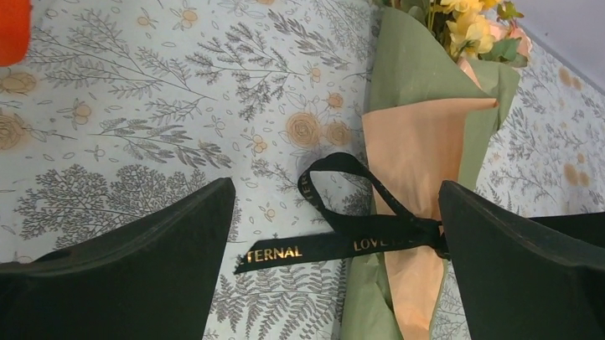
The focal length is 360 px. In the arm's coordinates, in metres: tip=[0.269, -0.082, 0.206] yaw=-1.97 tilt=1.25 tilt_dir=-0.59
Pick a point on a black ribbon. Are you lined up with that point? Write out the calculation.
Black ribbon: pixel (377, 233)
Spot straight below the gripper: (227, 227)
Offset right in the image ≈ 0.129 m
Offset up in the image ≈ -0.001 m
Image right, in the arm's axes = (cos(yaw), sin(yaw)) = (cos(-1.97), sin(-1.97)) = (-0.389, -0.921)
Image up, in the arm's axes = (-sin(yaw), cos(yaw)) = (0.921, -0.389)
Move = offset right × image right + offset up × image up = 0.129 × (-0.389, -0.921) + (-0.001) × (0.921, -0.389) = (-0.051, -0.118) m
New position = tip + move = (0.269, -0.082) + (-0.051, -0.118) = (0.218, -0.200) m
Distance to move = √((-0.051)² + (-0.118)²) = 0.129 m
Lined up (within 0.02 m)? 0.129 ≥ 0.02, so no
